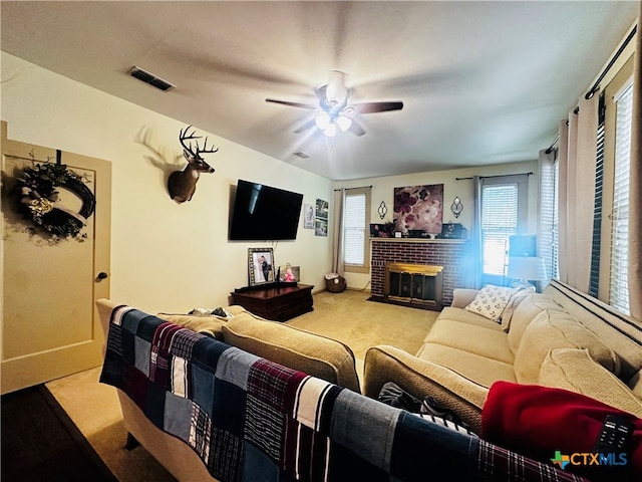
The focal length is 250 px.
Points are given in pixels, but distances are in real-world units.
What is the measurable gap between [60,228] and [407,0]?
10.1 feet

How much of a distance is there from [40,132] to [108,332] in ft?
6.49

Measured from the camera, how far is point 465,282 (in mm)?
4531

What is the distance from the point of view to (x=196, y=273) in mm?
3285

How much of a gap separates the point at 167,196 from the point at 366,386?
3004mm

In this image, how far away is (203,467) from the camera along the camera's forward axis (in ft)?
3.30

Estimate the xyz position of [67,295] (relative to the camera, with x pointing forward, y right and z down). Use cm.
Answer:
(225, -227, 49)

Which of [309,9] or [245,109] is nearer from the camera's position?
[309,9]

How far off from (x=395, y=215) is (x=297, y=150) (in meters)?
2.57

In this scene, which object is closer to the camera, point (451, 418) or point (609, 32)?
point (451, 418)

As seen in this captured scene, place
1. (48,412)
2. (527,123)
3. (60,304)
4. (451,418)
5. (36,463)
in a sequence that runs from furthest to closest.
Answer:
(527,123), (60,304), (48,412), (36,463), (451,418)

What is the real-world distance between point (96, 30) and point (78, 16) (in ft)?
0.36

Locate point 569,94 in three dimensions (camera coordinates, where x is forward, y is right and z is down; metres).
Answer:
(2.28, 2.25, -1.32)

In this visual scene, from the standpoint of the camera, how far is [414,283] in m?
4.86

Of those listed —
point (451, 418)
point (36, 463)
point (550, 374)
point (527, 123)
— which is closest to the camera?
point (451, 418)

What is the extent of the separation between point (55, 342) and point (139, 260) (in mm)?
930

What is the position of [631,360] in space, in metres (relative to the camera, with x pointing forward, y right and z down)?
(1.09, 1.35, 0.52)

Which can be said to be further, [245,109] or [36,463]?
[245,109]

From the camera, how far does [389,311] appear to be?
4.29m

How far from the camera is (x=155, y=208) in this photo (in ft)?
9.39

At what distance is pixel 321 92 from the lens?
7.34 ft

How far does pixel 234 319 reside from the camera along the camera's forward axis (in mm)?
1229

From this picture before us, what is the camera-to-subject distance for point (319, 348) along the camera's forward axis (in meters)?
0.94
